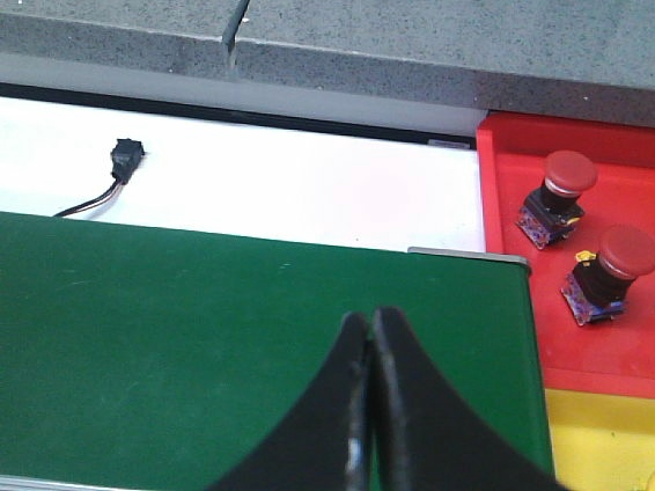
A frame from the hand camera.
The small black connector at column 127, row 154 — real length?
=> It's 3.7 centimeters long.
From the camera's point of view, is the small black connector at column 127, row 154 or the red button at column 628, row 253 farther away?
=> The small black connector is the more distant one.
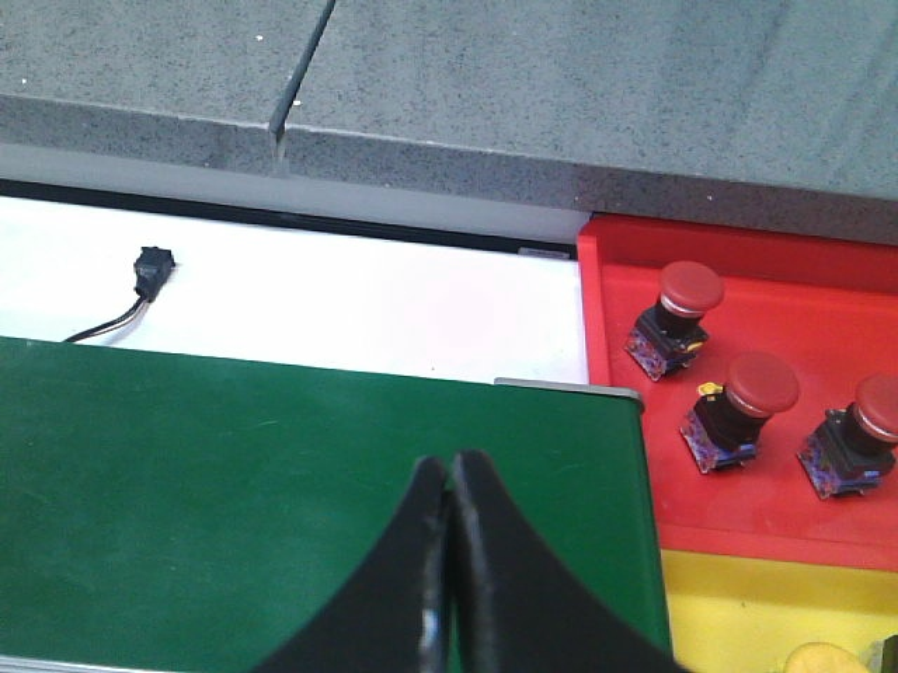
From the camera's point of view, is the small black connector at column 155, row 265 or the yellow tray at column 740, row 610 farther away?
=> The small black connector is the more distant one.
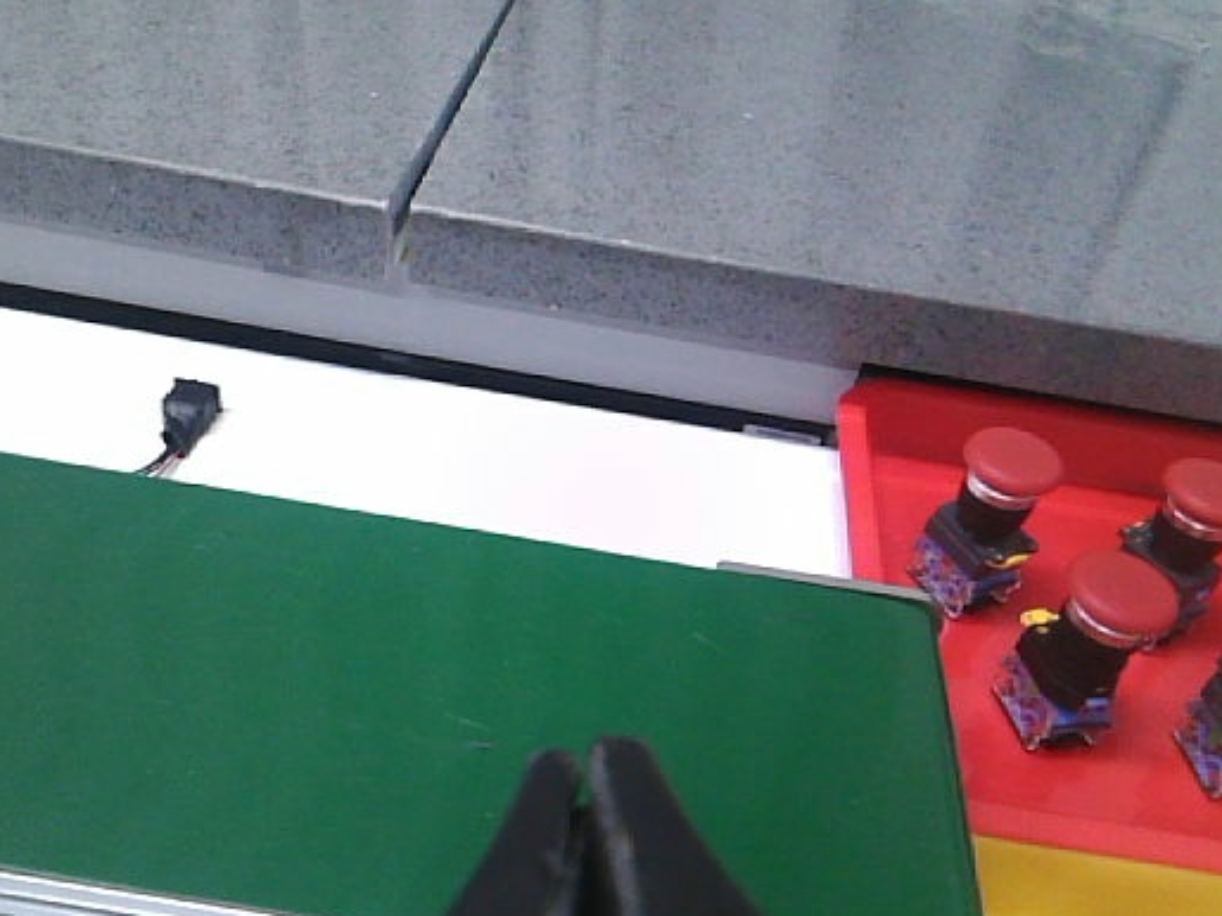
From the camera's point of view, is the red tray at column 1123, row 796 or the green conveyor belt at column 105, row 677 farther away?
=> The red tray is the more distant one.
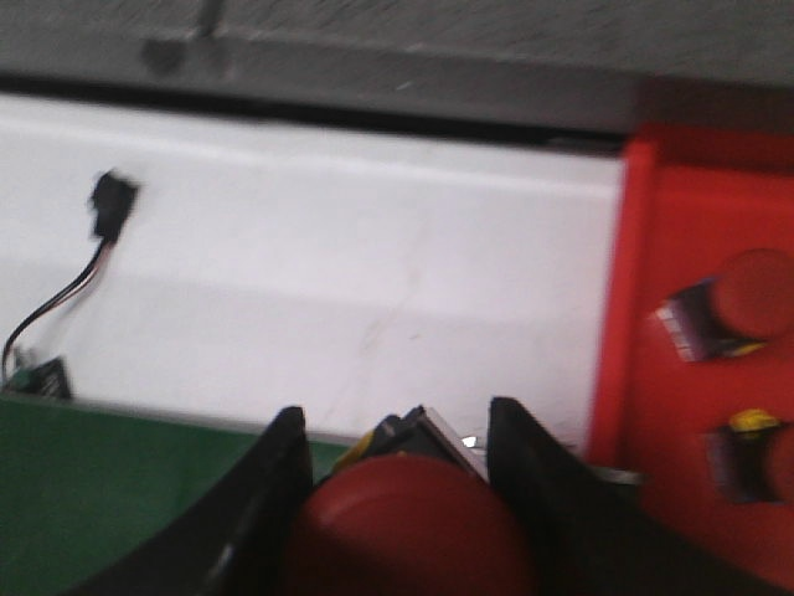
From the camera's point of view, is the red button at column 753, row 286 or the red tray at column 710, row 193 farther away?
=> The red tray is the more distant one.
